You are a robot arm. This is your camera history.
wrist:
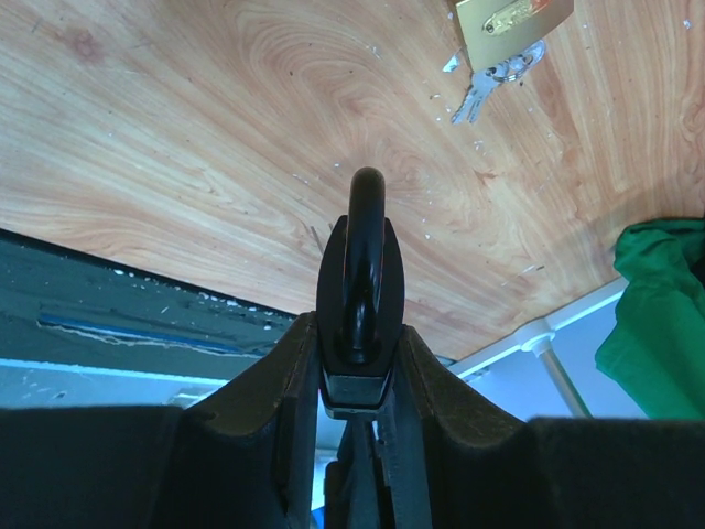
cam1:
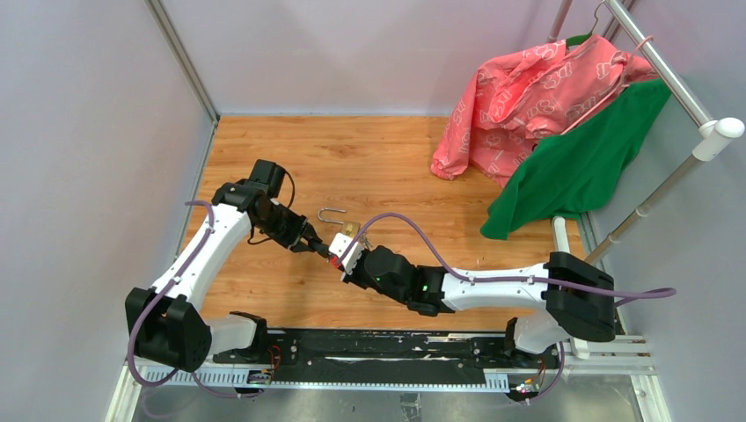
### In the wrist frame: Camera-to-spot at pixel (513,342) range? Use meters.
~0.720m

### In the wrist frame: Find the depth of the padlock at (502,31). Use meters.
~0.226m

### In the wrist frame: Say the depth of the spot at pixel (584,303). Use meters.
~0.691m

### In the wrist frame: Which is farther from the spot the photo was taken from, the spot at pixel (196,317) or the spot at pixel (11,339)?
The spot at pixel (196,317)

